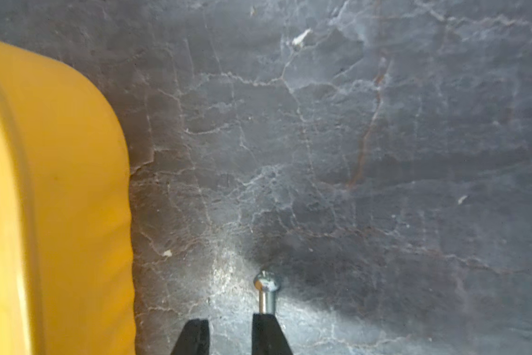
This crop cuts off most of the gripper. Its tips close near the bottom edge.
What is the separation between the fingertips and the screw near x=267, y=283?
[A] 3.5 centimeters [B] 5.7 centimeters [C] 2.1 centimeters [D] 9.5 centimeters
[A]
